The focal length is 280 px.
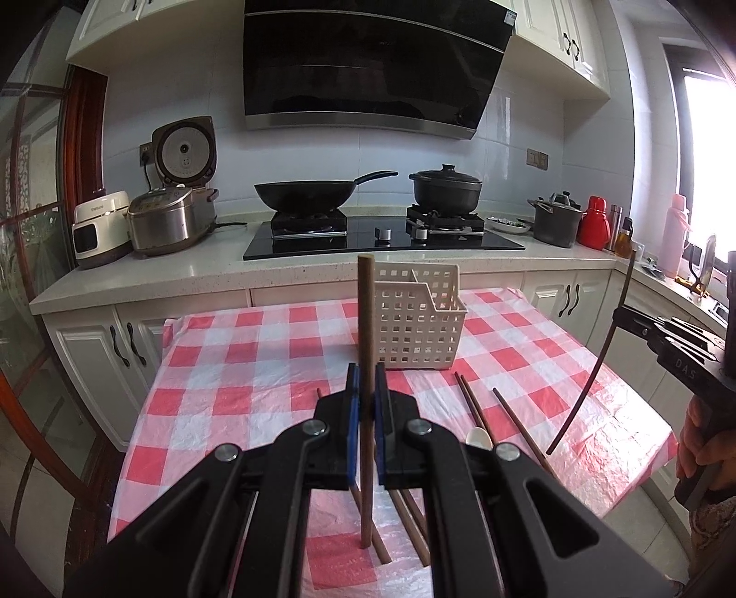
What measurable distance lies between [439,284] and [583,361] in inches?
13.39

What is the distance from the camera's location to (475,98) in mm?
832

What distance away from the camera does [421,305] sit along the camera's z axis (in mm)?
376

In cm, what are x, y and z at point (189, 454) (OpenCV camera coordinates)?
(-21.5, 18.4, 25.8)

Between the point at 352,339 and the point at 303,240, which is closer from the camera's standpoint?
the point at 352,339

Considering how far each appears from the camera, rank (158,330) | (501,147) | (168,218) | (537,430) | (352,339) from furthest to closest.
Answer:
(501,147) → (168,218) → (158,330) → (352,339) → (537,430)

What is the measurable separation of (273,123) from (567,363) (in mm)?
1099

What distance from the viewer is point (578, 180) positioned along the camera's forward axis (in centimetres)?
115.8

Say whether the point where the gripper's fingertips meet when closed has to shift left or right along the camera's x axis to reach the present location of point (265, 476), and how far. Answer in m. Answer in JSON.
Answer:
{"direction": "left", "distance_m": 0.025}

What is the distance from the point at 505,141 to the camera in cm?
112.0

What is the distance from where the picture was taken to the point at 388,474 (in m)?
0.063

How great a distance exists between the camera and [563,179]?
126.6 centimetres

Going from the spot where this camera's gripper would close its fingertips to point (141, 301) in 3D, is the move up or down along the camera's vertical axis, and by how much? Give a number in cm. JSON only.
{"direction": "up", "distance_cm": 3.7}

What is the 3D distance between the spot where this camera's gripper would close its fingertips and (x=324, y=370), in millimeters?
306

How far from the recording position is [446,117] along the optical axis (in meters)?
0.905

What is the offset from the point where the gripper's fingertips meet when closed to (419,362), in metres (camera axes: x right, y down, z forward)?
(0.079, 0.054, 0.287)

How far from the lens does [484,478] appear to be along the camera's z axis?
62mm

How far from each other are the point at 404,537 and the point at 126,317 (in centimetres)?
73.0

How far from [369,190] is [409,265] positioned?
79.0 cm

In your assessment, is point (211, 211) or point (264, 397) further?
point (211, 211)

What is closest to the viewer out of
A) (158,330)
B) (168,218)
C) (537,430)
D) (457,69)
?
(537,430)

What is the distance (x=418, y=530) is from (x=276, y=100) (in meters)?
1.105

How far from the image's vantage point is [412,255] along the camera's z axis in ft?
2.139

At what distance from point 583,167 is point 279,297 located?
1650 millimetres

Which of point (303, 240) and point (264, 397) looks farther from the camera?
point (303, 240)

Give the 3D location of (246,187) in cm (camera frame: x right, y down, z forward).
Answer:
(-46.9, -45.0, 97.4)

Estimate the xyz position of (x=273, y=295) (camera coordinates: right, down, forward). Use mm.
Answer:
(-203, -16, 592)
